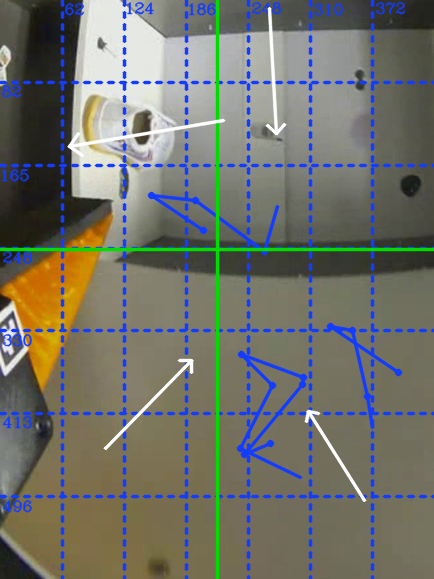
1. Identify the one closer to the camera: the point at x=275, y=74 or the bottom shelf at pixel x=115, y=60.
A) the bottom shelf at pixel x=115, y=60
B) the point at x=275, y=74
A
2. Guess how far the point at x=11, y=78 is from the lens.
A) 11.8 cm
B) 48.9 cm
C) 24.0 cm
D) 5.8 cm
B
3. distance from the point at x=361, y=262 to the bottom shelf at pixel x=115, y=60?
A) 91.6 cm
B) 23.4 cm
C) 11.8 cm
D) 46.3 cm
D
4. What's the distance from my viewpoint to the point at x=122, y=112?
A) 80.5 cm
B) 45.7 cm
B
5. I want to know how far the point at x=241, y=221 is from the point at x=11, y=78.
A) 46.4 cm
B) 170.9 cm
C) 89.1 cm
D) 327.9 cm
A
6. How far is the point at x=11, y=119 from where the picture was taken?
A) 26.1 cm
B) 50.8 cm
B
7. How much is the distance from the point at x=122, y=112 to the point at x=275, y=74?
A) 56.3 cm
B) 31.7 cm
B
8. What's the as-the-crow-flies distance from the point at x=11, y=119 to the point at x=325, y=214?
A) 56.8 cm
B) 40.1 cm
A
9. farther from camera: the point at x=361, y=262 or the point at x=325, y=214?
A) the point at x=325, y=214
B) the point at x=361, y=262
A
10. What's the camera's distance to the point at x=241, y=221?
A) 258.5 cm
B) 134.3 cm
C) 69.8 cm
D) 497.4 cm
C
